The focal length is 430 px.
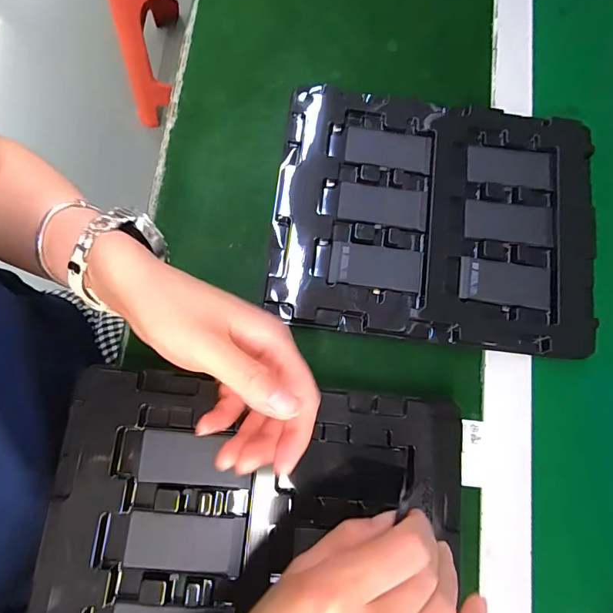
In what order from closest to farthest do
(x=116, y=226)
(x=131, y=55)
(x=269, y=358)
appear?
(x=269, y=358)
(x=116, y=226)
(x=131, y=55)

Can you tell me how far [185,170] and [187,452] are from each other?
0.815 ft

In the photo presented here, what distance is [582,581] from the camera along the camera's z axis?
1.269 ft

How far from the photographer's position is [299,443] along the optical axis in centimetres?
23.3

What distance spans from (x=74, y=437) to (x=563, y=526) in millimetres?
447

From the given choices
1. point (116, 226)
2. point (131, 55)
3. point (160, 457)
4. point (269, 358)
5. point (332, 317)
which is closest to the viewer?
point (269, 358)

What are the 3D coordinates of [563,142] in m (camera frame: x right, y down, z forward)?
(0.233, -0.149, 0.391)

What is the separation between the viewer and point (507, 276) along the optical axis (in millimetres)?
367

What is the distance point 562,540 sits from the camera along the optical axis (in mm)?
416

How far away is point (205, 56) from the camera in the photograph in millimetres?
430

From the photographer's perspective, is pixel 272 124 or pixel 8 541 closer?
pixel 8 541

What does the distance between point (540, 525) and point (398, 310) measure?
0.925 feet

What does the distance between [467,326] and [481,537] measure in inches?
6.43

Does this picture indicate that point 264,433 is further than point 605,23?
No

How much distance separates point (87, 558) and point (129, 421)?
0.287ft

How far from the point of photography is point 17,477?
10.67 inches

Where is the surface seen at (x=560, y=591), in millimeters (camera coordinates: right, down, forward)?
(229, 257, 391)

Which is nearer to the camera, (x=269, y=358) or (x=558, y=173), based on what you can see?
(x=269, y=358)

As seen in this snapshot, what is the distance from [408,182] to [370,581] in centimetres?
30.6

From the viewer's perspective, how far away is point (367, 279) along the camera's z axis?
361 millimetres

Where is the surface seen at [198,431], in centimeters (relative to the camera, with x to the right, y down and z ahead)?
(-6.3, 7.3, 25.3)

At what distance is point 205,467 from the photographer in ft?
0.994

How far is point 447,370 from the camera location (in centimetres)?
36.2
